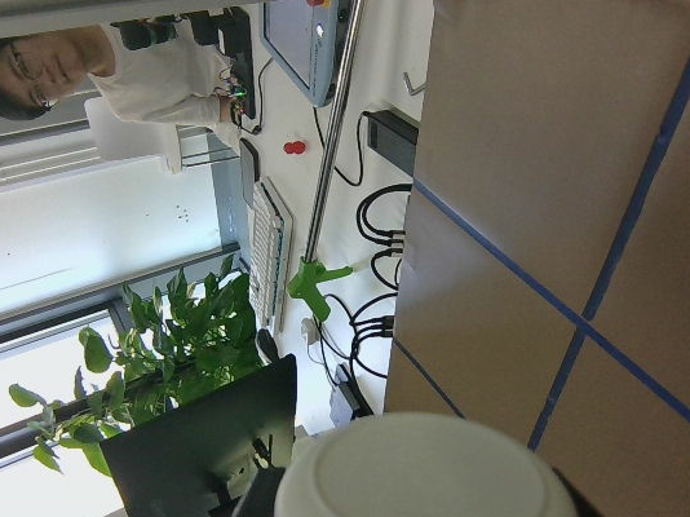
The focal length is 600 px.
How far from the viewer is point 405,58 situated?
702 mm

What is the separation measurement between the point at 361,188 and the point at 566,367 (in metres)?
0.446

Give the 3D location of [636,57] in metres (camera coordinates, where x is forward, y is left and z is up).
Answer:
(0.376, -0.183, 0.126)

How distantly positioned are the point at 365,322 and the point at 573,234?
472 mm

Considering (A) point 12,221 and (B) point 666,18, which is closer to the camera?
(B) point 666,18

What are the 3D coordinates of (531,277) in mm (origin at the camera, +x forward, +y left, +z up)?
(521, -163, -16)

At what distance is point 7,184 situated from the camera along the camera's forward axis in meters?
3.277

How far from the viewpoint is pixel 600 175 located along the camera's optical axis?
427 millimetres

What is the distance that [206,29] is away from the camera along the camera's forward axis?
1.084 meters

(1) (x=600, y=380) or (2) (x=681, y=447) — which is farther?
(1) (x=600, y=380)

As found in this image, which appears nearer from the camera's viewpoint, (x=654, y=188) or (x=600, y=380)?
(x=654, y=188)

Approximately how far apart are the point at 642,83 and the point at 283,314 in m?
1.112

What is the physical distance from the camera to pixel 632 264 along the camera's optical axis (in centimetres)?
42.4

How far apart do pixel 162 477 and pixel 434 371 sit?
51.9 centimetres

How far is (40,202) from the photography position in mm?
3410

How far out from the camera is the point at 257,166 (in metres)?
1.251

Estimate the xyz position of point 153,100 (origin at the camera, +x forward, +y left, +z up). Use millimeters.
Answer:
(1449, 454, 374)

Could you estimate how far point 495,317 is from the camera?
22.95 inches

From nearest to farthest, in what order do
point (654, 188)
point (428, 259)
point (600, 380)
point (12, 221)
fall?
point (654, 188) < point (600, 380) < point (428, 259) < point (12, 221)

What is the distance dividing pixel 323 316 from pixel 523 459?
91.5 cm

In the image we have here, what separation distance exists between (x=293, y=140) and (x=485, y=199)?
1.877 feet

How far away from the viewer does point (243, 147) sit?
1.288 m

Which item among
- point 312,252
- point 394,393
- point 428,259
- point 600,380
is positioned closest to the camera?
point 600,380
